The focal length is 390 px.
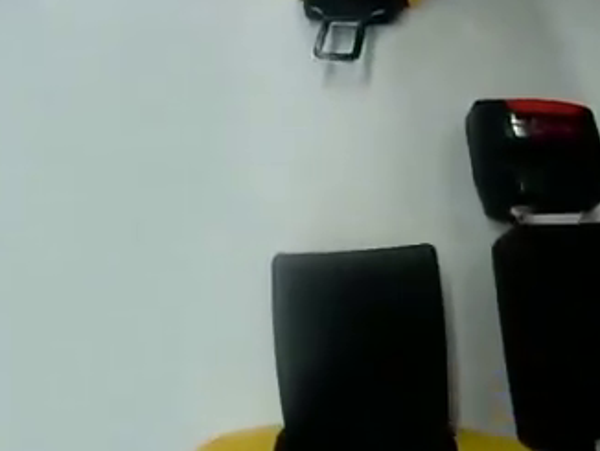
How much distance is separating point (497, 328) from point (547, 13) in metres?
0.188

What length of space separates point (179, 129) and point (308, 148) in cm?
6.4

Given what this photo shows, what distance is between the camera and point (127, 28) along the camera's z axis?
8.47 inches

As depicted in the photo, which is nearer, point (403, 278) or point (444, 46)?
point (403, 278)

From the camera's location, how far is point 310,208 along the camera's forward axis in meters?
0.150

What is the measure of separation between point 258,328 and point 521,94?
0.507ft

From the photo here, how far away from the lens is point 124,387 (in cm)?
13.7

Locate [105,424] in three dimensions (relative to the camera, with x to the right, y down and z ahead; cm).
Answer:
(-8.4, 7.9, 13.3)

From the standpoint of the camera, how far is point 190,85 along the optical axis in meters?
0.184

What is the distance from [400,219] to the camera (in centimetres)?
14.3

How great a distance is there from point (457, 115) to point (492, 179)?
0.043 m

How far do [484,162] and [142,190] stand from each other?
143 millimetres

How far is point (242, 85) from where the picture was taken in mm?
178

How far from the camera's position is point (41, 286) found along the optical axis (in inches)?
6.29

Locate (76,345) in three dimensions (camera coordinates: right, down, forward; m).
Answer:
(-0.100, 0.050, 0.147)

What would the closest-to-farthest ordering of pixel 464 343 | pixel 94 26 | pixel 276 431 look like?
pixel 276 431
pixel 464 343
pixel 94 26

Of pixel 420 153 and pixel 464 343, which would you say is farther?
pixel 420 153

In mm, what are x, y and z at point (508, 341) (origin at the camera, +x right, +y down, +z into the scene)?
(67, 38, 110)

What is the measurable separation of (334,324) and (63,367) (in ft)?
0.422

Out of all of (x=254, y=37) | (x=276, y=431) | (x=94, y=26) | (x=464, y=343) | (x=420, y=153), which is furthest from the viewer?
(x=94, y=26)

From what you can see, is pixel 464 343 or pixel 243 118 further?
pixel 243 118

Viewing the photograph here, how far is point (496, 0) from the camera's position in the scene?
7.09 inches

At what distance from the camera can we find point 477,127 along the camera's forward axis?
133 mm
